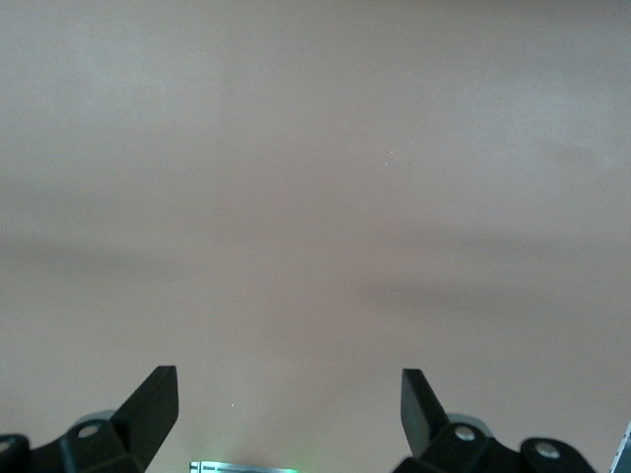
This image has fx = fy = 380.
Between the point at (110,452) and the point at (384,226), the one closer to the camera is the point at (110,452).
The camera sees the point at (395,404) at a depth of 65.4 centimeters.
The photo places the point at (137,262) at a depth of 58.6 centimeters.
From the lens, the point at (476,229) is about 57.9 centimeters away.
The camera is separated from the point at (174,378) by 16.4 centimeters.
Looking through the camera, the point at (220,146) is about 54.5 centimeters away.
